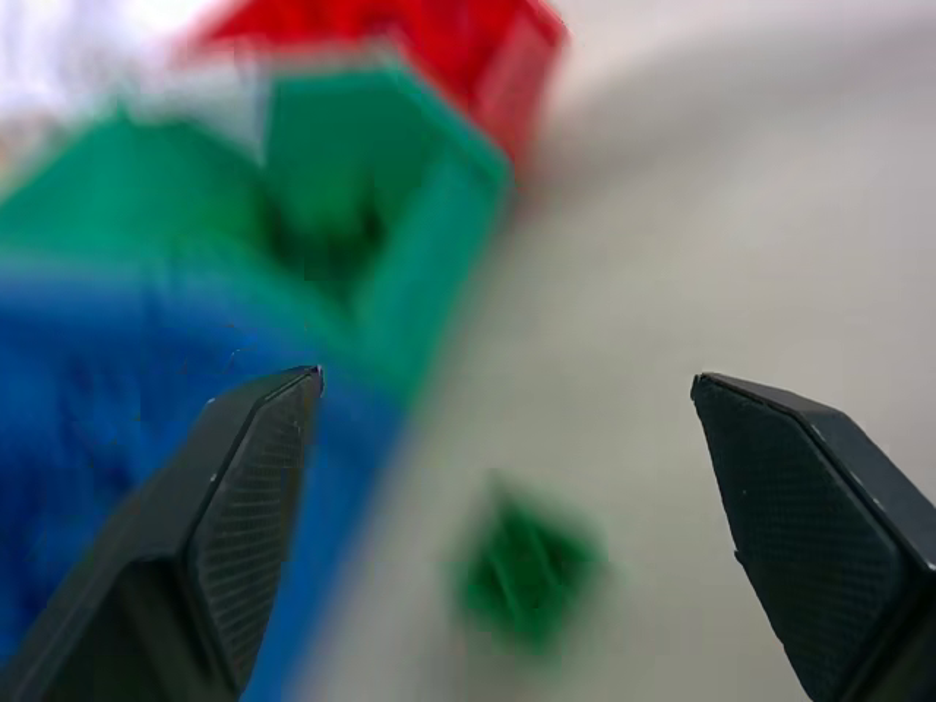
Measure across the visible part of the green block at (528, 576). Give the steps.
Physical span ≈ 2.8 cm
Edge pixels: (479, 548), (575, 604)
Span in the image = √((575 − 479)² + (604 − 548)²) = 111 px
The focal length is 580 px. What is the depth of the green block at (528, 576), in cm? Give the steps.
Distance from the camera = focal length × physical span ÷ span in the image = 580 × 2.8 ÷ 111 = 14.6 cm
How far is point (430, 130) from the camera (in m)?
0.227
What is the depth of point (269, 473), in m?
0.074
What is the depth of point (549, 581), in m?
0.137
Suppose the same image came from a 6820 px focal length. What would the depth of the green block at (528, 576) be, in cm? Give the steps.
Distance from the camera = focal length × physical span ÷ span in the image = 6820 × 2.8 ÷ 111 = 172.0 cm
